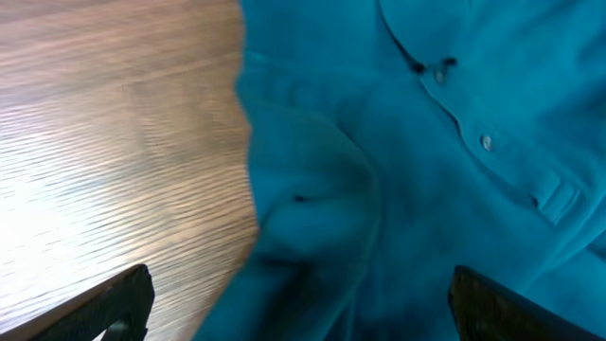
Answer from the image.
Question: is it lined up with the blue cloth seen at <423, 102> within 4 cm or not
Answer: no

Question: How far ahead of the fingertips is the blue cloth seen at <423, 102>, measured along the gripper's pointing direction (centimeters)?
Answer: 15.1

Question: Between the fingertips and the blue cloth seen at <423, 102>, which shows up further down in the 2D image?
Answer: the fingertips

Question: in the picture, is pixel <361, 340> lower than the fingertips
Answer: yes

